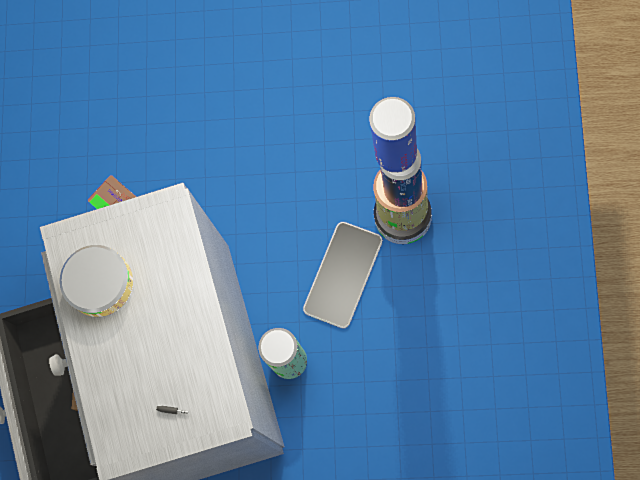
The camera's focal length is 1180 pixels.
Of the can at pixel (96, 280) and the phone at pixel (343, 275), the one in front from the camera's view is the can.
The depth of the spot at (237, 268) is one hundred seventy-seven centimetres.
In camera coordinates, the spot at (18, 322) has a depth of one hundred seventy-five centimetres.
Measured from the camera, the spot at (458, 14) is one hundred eighty-four centimetres away.
